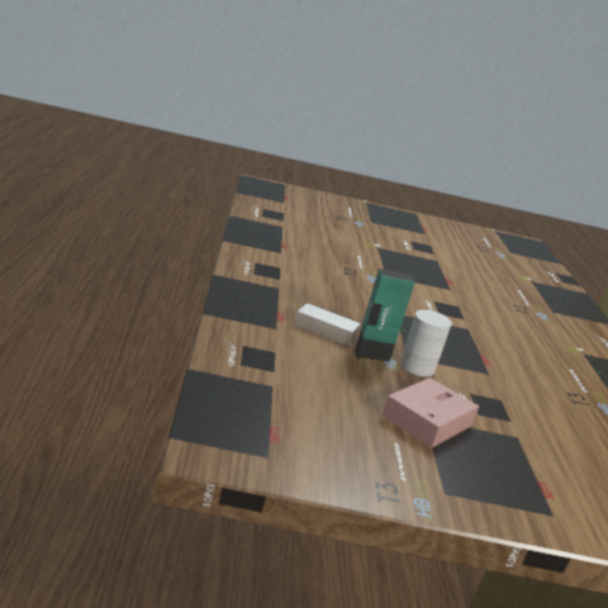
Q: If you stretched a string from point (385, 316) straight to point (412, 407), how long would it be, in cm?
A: ~12.8 cm.
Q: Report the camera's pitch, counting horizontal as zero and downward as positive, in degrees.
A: ~23 deg.
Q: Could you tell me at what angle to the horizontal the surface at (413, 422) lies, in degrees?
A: ~90 deg.
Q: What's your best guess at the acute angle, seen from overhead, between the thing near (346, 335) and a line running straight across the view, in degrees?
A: ~22 deg.
